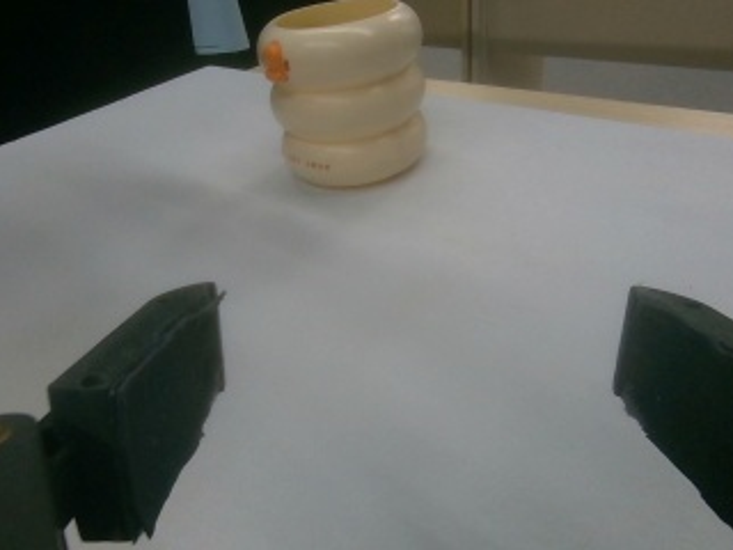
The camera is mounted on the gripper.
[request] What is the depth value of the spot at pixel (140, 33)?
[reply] 0.627m
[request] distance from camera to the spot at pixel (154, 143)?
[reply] 0.440m
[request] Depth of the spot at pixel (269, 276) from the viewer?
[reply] 0.271m
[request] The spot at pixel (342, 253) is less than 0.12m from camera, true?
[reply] no
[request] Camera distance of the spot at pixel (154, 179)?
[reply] 0.383m
